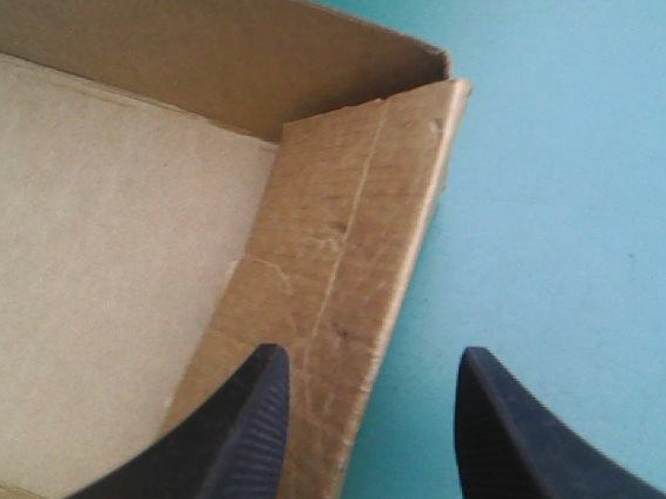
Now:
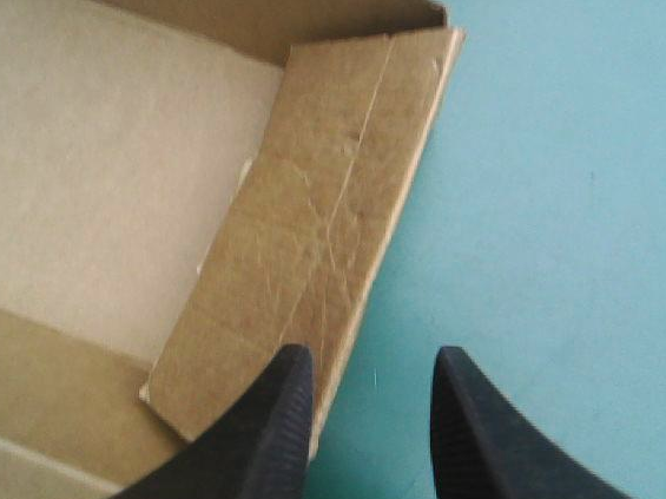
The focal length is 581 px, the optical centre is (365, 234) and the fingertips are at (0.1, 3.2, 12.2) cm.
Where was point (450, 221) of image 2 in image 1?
[463, 317]
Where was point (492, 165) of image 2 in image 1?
[510, 247]
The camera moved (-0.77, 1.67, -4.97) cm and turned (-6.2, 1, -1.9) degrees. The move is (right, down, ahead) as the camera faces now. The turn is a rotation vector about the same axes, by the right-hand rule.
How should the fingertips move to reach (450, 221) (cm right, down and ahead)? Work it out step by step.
Match in image 1: (463, 317)
Lens distortion: small
Without the rotation = (463, 317) rotated by (6.2, -1, 1.9) degrees = (450, 256)
Parallax in y = 256 - 221 = 35 px
Pixels from centre = 256 - 234 = 22 px
Depth = (focal length * move down - pixels from centre * move ahead) / parallax = (581 * 1.67 - 22 * (-4.97)) / 35 = (970.27 - (-109.34)) / 35 = 1079.61 / 35 = 30.8 cm
Right of the camera = (x - centre x) * depth / focal length = (450 - 365) * 30.8 / 581 = 4.5 cm
Down from the camera = (y - centre y) * depth / focal length = (221 - 234) * 30.8 / 581 = -0.7 cm
Offset = (right, down, depth) - fingertips = (4.5, -0.7, 30.8) - (0.1, 3.2, 12.2) = (4.4, -3.9, 18.6) cm
Between the fingers? no
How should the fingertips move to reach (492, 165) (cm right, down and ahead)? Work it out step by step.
Match in image 1: (510, 247)
Lens distortion: small
Without the rotation = (510, 247) rotated by (6.2, -1, 1.9) degrees = (500, 189)
Parallax in y = 189 - 165 = 24 px
Pixels from centre = 189 - 234 = -45 px
Depth = (focal length * move down - pixels from centre * move ahead) / parallax = (581 * 1.67 - (-45) * (-4.97)) / 24 = (970.27 - 223.65) / 24 = 746.62 / 24 = 31.1 cm
Right of the camera = (x - centre x) * depth / focal length = (492 - 365) * 31.1 / 581 = 6.8 cm
Down from the camera = (y - centre y) * depth / focal length = (165 - 234) * 31.1 / 581 = -3.7 cm
Offset = (right, down, depth) - fingertips = (6.8, -3.7, 31.1) - (0.1, 3.2, 12.2) = (6.7, -6.9, 18.9) cm
Between the fingers? no
